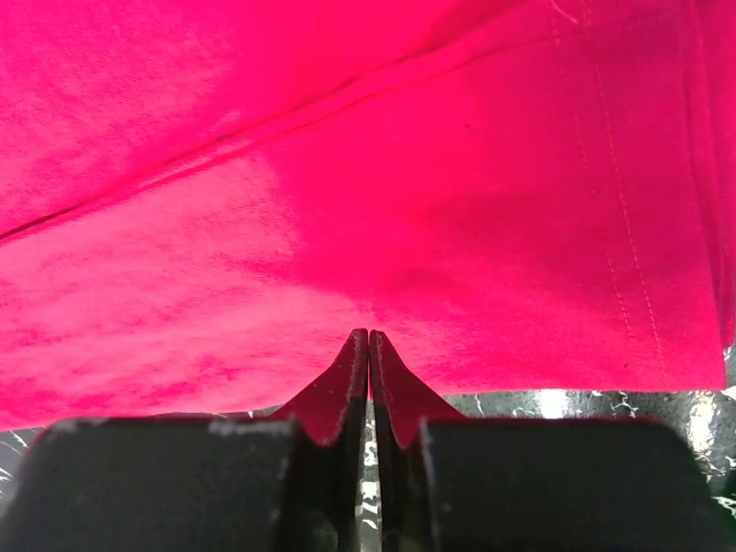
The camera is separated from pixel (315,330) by 0.182m.
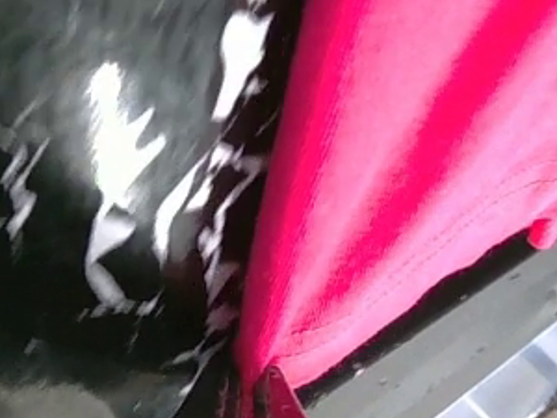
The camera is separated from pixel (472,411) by 0.444m.
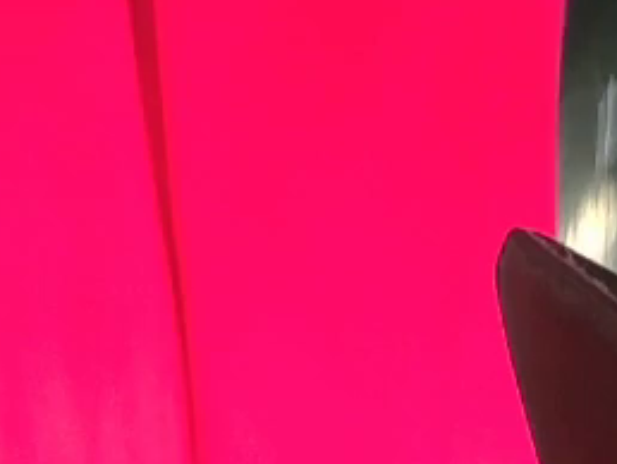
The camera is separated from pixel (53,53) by 0.242m.
